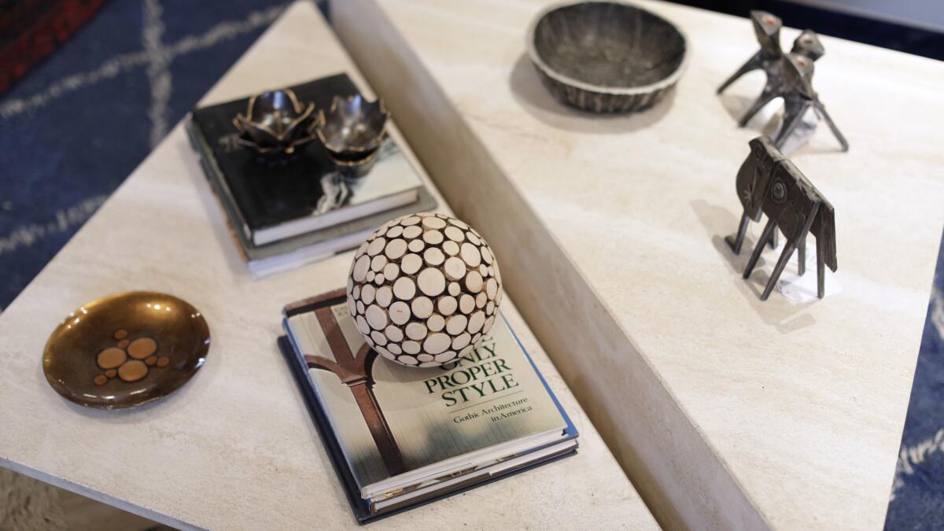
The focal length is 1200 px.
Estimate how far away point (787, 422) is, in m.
1.13
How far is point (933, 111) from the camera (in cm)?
145.9
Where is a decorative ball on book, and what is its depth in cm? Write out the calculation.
Location: (425, 290)
Opposite edges: (364, 339), (481, 237)
Size in pixels = sqrt((481 - 364)^2 + (339 - 237)^2) = 155 px
True size ≈ 14.5 cm
Distance from the camera = focal length * true size / size in pixels = 1200 * 14.5 / 155 = 112.3 cm
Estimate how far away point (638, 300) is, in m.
1.23
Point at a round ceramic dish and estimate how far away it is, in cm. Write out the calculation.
Location: (126, 349)
Opposite edges: (42, 369), (208, 329)
Size in pixels = sqrt((208 - 42)^2 + (369 - 329)^2) = 171 px
True size ≈ 17.6 cm
Distance from the camera = focal length * true size / size in pixels = 1200 * 17.6 / 171 = 123.5 cm
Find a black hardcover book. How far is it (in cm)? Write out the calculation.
Location: (296, 175)
Opposite edges: (202, 156), (417, 193)
Size in pixels = sqrt((417 - 202)^2 + (193 - 156)^2) = 218 px
True size ≈ 25.0 cm
Distance from the camera = focal length * true size / size in pixels = 1200 * 25.0 / 218 = 137.6 cm
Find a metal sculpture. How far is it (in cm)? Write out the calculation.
Location: (783, 212)
Opposite edges: (751, 140), (821, 296)
Size in pixels = sqrt((821 - 751)^2 + (296 - 140)^2) = 171 px
True size ≈ 16.9 cm
Distance from the camera = focal length * true size / size in pixels = 1200 * 16.9 / 171 = 118.6 cm
